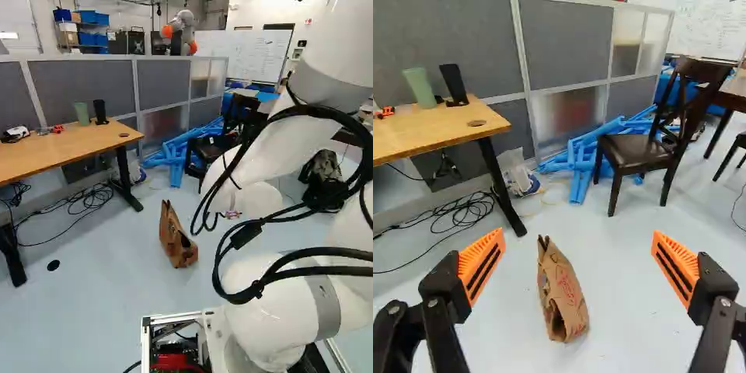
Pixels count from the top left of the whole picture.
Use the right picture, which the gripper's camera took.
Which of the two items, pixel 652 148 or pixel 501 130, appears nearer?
pixel 501 130

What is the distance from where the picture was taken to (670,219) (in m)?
1.225

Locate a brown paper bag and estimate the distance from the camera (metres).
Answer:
(564, 291), 0.714 metres

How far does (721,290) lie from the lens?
0.314 feet

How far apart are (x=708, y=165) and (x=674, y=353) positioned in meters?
1.699

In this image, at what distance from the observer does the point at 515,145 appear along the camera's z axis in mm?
1591

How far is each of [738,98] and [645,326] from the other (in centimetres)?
113.5

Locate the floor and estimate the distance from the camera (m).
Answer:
[628,311], 0.824 m

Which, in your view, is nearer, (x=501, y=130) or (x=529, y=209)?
(x=501, y=130)

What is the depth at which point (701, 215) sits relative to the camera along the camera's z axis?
1.224 meters

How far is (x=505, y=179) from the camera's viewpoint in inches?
57.81

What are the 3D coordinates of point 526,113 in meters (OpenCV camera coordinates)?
(-0.249, -0.567, 1.502)

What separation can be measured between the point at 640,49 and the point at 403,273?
8.453 ft

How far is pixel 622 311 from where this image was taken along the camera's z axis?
2.711 feet

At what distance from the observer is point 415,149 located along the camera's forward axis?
684mm

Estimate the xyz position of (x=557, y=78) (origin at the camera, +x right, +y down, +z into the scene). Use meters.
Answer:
(-0.010, -0.852, 1.506)

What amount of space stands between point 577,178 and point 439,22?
3.870 ft

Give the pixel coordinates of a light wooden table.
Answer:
[402, 139]

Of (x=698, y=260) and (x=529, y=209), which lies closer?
(x=698, y=260)

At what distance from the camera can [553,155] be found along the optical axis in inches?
73.17
